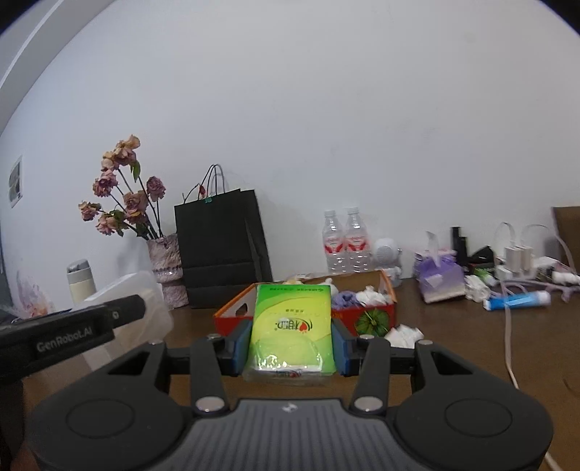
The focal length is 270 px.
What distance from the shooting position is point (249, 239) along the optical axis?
0.716 metres

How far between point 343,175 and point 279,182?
0.193 metres

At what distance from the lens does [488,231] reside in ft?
2.182

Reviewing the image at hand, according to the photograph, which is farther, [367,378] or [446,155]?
[446,155]

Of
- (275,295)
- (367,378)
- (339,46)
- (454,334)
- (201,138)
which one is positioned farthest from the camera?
(201,138)

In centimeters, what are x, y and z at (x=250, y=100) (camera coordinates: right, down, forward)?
(-13.2, -51.4, 74.7)

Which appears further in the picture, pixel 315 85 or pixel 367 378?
pixel 315 85

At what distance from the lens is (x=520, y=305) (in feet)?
1.259

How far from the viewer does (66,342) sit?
8.5cm

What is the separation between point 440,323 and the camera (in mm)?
436

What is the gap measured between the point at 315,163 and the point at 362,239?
25.8 cm

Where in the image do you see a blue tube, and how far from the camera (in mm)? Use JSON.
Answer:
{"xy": [518, 301], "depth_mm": 387}

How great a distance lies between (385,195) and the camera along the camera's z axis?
723mm

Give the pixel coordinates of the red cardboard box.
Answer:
(346, 317)

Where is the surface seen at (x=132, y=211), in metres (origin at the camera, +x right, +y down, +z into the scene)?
(-0.467, -0.146, 0.683)

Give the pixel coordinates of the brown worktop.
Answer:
(453, 344)

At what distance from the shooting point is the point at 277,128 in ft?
2.459

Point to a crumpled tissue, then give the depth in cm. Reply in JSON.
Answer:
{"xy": [402, 335], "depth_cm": 36.8}

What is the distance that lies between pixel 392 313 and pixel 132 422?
0.417 meters

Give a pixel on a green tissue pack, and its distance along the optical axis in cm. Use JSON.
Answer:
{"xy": [292, 326], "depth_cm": 13.3}

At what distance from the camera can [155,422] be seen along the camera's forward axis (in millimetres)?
45

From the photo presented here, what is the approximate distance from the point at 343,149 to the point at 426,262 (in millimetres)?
391
